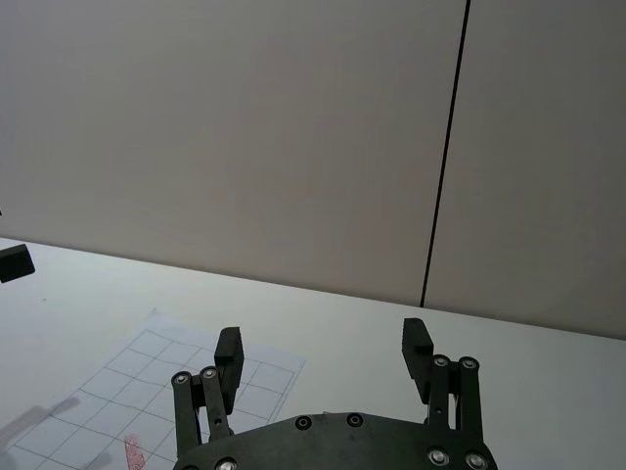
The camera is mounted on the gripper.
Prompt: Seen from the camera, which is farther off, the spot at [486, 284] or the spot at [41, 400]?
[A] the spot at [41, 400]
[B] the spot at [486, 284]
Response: B

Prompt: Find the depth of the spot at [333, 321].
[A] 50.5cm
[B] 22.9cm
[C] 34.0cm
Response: A

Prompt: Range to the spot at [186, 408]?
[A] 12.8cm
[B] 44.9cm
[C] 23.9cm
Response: A

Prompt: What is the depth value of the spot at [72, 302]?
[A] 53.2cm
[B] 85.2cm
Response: A

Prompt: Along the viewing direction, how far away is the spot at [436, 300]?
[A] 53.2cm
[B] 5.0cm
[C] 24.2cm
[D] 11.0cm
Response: A

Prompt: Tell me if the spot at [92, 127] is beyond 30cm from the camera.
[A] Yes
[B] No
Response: A

